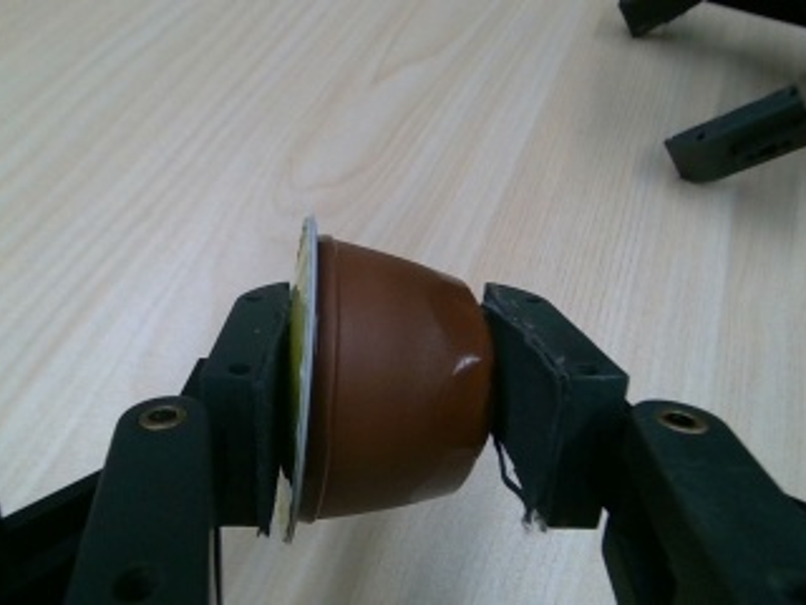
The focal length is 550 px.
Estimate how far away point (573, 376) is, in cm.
7.2
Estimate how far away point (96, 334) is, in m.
0.170
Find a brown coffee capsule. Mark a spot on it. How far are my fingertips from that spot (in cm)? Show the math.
Where the fingertips would meet: pixel (386, 339), depth ≈ 11.4 cm
Brown coffee capsule: pixel (391, 376), depth ≈ 8.2 cm
Ahead = object depth - fingertip depth = 8.2 - 11.4 = -3.2 cm
Right of the fingertips ≈ -0.2 cm
Down from the fingertips ≈ 0.4 cm
Distance = sqrt(ahead^2 + right^2 + down^2) = sqrt((-3.2)^2 + (-0.2)^2 + 0.4^2) = 3.2 cm
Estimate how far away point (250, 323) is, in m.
0.088
